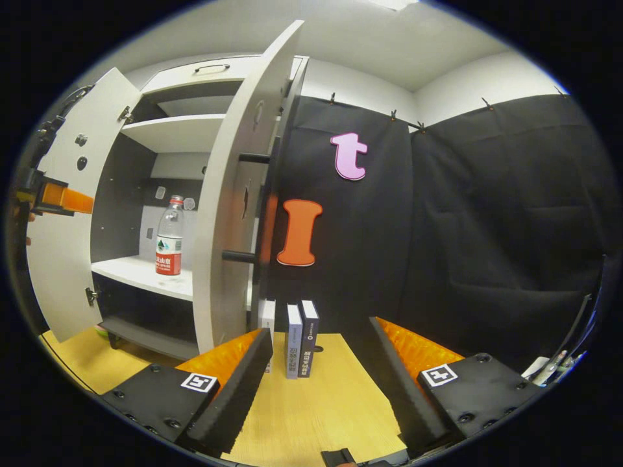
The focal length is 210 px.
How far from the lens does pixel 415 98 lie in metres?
1.417

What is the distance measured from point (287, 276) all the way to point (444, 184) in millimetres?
876

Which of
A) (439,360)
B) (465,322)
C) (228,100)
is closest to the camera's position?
(439,360)

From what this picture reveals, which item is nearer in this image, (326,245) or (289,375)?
(289,375)

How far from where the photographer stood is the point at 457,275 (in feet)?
2.289

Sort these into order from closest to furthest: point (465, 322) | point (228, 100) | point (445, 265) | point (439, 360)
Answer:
point (439, 360) → point (228, 100) → point (465, 322) → point (445, 265)

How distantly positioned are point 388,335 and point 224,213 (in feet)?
0.519

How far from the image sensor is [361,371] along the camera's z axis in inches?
21.64

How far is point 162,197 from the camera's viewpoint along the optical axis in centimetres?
57.4

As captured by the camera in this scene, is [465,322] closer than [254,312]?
No

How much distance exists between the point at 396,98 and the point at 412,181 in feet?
3.816

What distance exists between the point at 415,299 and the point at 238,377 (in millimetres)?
984

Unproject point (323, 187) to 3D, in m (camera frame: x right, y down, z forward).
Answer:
(0.052, -0.224, 0.871)

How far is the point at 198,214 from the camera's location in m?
0.131

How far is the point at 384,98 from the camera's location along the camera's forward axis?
1.316 meters

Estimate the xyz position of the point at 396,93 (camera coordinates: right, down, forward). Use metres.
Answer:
(0.776, -1.483, 1.365)

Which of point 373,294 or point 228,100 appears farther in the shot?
point 373,294

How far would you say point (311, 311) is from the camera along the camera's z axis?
1.816 ft

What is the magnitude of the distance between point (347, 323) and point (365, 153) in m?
0.941

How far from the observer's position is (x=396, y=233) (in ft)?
3.046

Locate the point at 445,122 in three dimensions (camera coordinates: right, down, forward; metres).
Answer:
(0.747, -0.716, 0.813)

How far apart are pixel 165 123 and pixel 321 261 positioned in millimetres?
786

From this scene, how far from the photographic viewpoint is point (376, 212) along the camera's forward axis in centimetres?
91.7
